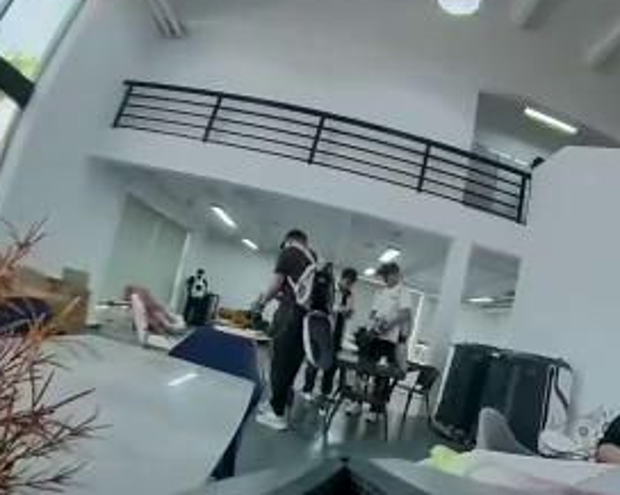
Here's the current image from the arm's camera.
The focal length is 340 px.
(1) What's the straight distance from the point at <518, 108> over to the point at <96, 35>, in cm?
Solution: The actual distance between the point at <518, 108> and the point at <96, 35> is close to 699 cm.
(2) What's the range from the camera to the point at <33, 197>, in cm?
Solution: Seen from the camera, the point at <33, 197> lies at a depth of 379 cm.
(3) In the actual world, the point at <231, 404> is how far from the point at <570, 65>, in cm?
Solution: From the point at <231, 404> to the point at <570, 65> it is 709 cm.
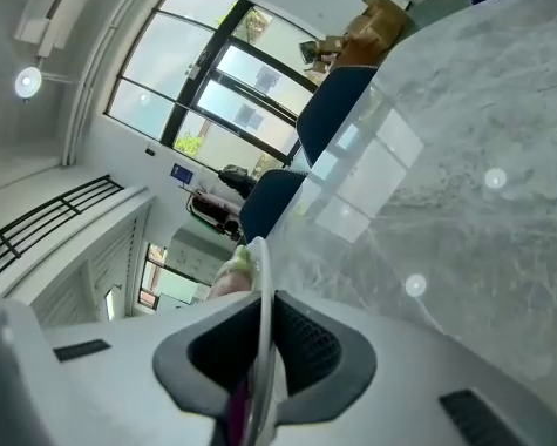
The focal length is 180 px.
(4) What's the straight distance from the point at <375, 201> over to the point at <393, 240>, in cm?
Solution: The actual distance between the point at <375, 201> and the point at <393, 240> is close to 7 cm.
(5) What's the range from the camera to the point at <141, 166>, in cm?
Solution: Seen from the camera, the point at <141, 166> lies at a depth of 313 cm.
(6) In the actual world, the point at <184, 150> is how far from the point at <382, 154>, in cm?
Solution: From the point at <184, 150> to the point at <382, 154> it is 415 cm.
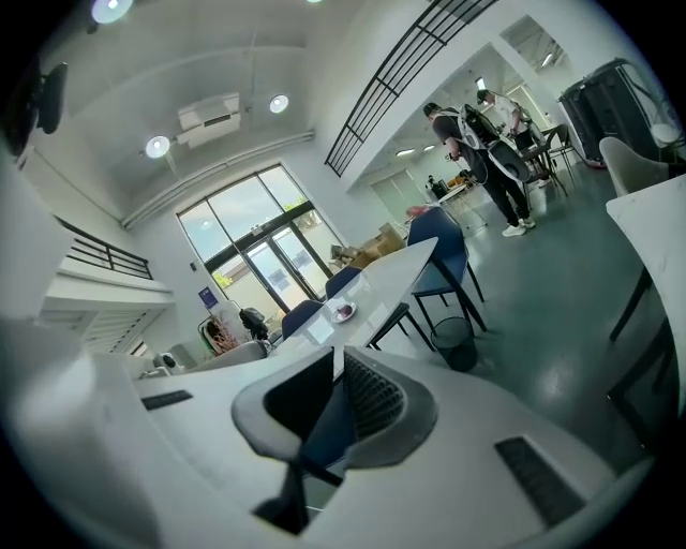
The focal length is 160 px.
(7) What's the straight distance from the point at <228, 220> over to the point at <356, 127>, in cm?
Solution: The actual distance between the point at <228, 220> and the point at <356, 127> is close to 433 cm.
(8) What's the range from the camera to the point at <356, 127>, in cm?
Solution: Seen from the camera, the point at <356, 127> lies at a depth of 349 cm.
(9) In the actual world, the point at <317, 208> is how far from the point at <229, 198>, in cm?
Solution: From the point at <317, 208> to the point at <229, 198> it is 267 cm.
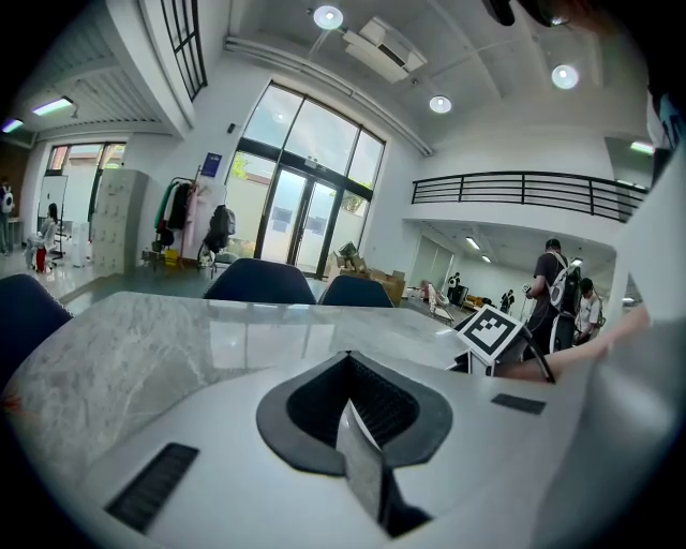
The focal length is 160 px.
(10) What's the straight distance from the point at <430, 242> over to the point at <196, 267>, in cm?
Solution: The actual distance between the point at <430, 242> and the point at <196, 267> is close to 706 cm.
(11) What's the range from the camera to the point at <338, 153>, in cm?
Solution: Seen from the camera, the point at <338, 153> lies at a depth of 365 cm.
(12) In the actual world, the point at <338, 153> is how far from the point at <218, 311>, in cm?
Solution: From the point at <338, 153> to the point at <218, 311> it is 458 cm.
